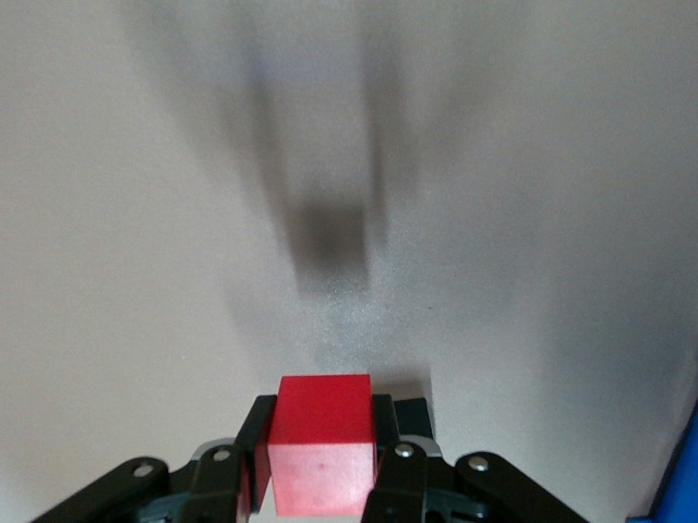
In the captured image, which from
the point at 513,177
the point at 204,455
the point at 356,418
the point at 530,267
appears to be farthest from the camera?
the point at 530,267

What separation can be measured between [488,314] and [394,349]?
53mm

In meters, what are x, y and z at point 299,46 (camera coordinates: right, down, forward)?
(-0.019, -0.079, 0.153)

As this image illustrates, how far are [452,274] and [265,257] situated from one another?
0.09 m

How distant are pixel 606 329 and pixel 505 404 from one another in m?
0.07

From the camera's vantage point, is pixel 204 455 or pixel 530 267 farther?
pixel 530 267

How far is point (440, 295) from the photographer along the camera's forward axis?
212mm

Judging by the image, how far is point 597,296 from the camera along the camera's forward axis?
213 mm

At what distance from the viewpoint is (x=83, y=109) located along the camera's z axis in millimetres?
164

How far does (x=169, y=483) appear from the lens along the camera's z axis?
110 millimetres

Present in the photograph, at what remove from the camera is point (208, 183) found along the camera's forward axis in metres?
0.18

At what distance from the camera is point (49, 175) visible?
179 mm

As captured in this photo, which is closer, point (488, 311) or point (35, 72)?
point (35, 72)

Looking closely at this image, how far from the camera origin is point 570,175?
0.18m

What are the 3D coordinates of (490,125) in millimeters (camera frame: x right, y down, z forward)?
(55, -55, 168)

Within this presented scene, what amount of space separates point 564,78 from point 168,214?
0.565 feet

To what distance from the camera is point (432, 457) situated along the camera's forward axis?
0.12 m

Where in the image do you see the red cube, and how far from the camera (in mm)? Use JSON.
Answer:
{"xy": [322, 458], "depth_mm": 136}
